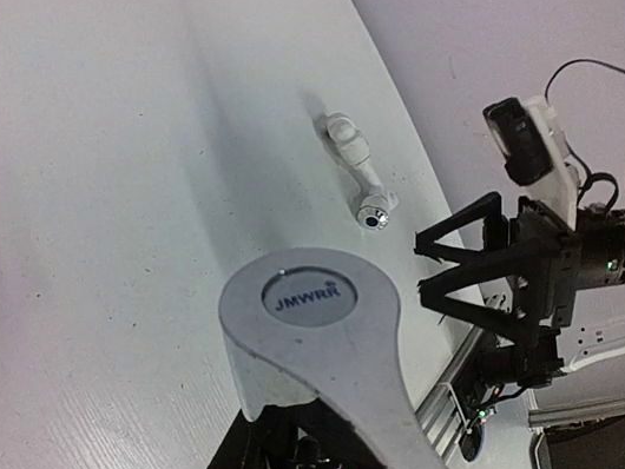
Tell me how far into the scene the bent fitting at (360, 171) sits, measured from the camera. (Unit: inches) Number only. 19.7
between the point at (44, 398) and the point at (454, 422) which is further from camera point at (454, 422)
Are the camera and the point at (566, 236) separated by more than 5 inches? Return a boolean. true
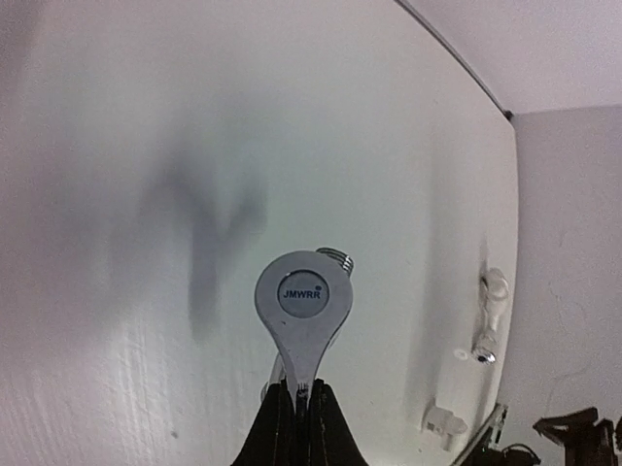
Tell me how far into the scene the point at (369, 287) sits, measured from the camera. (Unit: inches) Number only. 10.3
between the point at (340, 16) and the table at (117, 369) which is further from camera point at (340, 16)
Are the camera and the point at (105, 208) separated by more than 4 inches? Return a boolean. true
